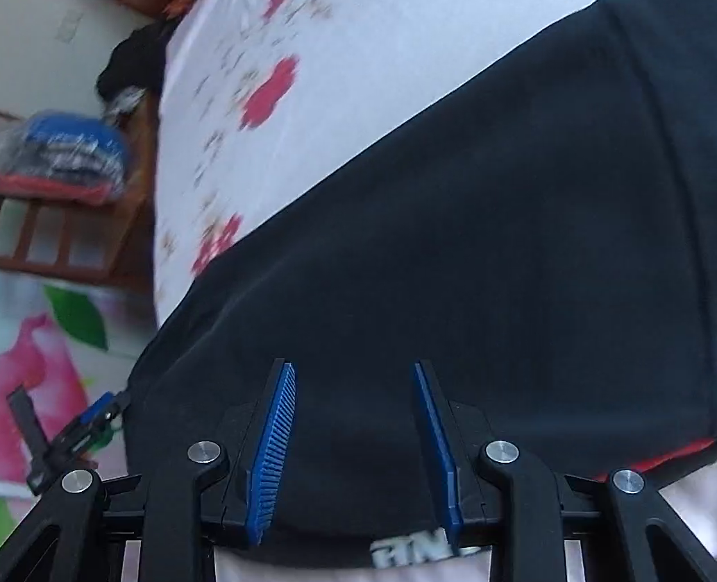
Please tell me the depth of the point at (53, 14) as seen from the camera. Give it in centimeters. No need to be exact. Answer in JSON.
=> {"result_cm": 124}
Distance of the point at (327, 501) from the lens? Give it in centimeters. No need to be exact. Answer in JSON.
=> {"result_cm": 23}
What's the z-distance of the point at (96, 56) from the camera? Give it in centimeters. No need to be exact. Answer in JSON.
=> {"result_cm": 149}
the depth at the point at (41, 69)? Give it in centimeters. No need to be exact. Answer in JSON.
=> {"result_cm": 141}
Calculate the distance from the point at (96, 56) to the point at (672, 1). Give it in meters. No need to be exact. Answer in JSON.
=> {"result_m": 2.13}
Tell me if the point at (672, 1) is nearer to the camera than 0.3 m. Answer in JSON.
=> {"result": true}
